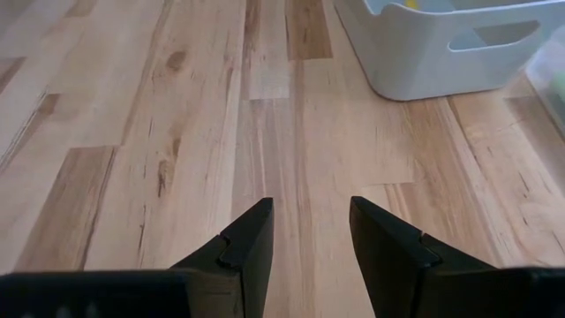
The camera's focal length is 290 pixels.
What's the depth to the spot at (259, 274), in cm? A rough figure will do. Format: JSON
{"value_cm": 8}

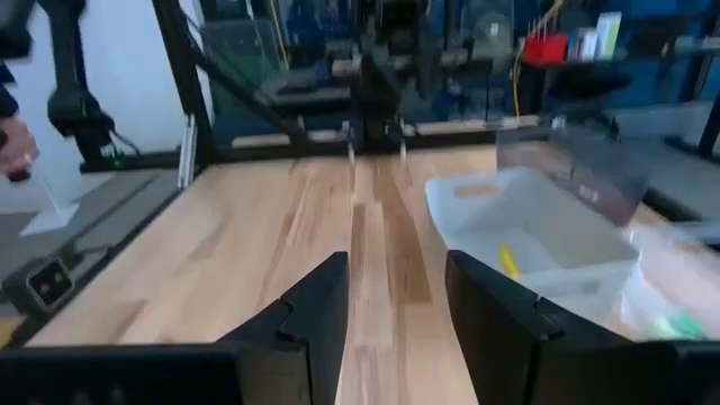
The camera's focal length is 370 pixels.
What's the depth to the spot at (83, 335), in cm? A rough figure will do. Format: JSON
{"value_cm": 36}

